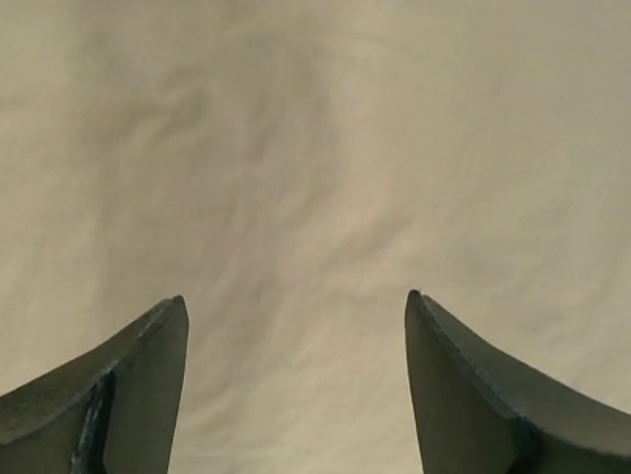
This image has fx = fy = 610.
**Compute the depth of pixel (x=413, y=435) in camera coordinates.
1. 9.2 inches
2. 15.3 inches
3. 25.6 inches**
2. 15.3 inches

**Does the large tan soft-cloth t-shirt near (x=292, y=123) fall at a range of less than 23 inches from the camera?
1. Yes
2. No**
1. Yes

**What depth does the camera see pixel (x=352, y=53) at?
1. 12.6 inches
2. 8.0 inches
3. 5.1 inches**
1. 12.6 inches

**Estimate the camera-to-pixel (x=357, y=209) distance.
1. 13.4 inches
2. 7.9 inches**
1. 13.4 inches

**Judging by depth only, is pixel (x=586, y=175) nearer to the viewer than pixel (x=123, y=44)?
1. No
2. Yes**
1. No

